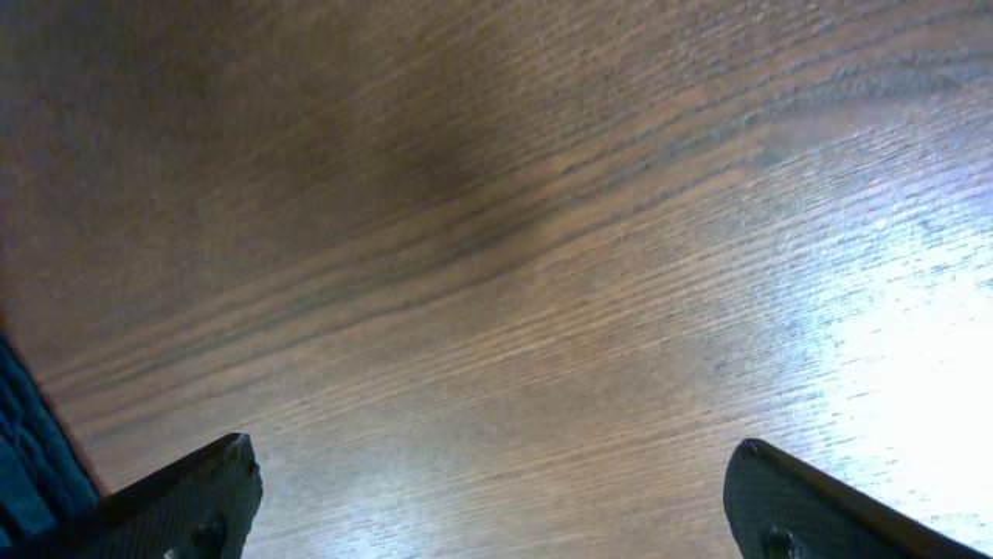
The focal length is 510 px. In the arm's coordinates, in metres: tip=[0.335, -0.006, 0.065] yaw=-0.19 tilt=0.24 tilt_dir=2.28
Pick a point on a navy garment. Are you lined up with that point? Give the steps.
Navy garment: pixel (47, 486)
Spot straight below the gripper: (537, 318)
Gap right in the image ≈ -0.238 m
Gap up in the image ≈ -0.108 m
Image right, in the arm's axes = (cos(yaw), sin(yaw)) = (cos(-0.19), sin(-0.19)) = (0.982, -0.189)
Image up, in the arm's axes = (-sin(yaw), cos(yaw)) = (0.189, 0.982)
Move = gap right × image right + gap up × image up = -0.238 × (0.982, -0.189) + (-0.108) × (0.189, 0.982) = (-0.254, -0.061) m
Target = tip + move = (0.335, -0.006) + (-0.254, -0.061) = (0.081, -0.067) m
Distance to move = √((-0.254)² + (-0.061)²) = 0.261 m
Lined up (within 0.02 m)? 0.261 ≥ 0.02, so no
